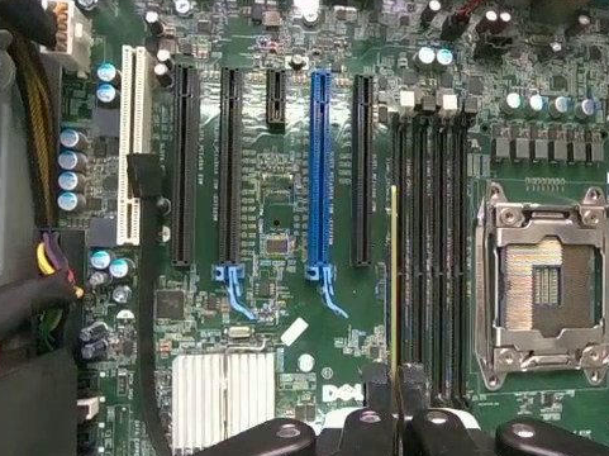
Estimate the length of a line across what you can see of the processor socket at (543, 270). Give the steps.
True size ≈ 8.3 cm
Endpoints: (541, 205), (547, 370)
Apparent size = √((547 - 541)² + (370 - 205)²) = 165 px
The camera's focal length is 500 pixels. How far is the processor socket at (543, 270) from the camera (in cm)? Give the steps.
Depth = focal length · true size / apparent size = 500 · 8.3 / 165 = 25.2 cm
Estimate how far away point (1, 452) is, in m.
0.146
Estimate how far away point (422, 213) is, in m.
0.244
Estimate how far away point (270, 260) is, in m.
0.234
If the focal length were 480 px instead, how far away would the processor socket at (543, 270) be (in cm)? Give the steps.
Depth = focal length · true size / apparent size = 480 · 8.3 / 165 = 24.1 cm
